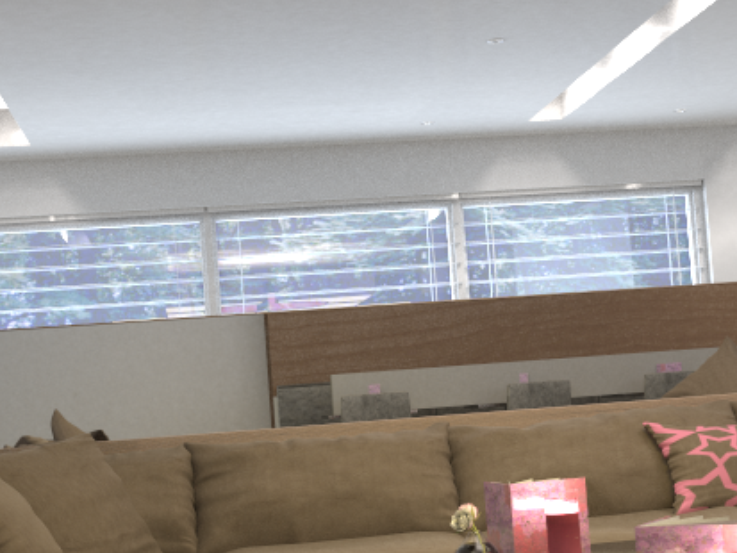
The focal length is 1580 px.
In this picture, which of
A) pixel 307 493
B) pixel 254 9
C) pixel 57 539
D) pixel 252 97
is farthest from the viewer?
pixel 252 97

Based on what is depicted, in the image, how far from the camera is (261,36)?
7.58 meters

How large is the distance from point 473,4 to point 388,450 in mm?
3593

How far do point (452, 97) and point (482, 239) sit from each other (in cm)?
193

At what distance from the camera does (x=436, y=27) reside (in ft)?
25.1

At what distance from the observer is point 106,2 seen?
6768mm

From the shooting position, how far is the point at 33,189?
35.2ft

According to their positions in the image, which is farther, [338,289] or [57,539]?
[338,289]

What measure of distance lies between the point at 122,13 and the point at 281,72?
5.23 ft

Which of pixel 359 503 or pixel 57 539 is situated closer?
pixel 57 539

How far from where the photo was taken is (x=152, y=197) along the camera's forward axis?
10817 mm

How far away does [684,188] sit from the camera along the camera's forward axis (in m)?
11.3

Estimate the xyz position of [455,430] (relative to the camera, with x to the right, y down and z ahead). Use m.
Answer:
(0.23, 0.41, 4.20)

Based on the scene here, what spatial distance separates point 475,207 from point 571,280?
869 millimetres

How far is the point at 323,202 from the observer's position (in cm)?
1098

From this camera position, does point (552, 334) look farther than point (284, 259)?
No

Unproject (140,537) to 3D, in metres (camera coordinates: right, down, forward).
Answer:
(-0.55, 0.63, 3.82)

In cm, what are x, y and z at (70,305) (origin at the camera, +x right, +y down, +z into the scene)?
(-204, 20, 1086)

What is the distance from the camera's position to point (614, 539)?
3.61 metres

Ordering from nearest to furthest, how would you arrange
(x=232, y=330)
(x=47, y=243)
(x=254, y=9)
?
(x=232, y=330) → (x=254, y=9) → (x=47, y=243)

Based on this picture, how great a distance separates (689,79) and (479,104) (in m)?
1.30

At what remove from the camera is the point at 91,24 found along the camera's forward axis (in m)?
7.12

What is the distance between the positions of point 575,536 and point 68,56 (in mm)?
5380
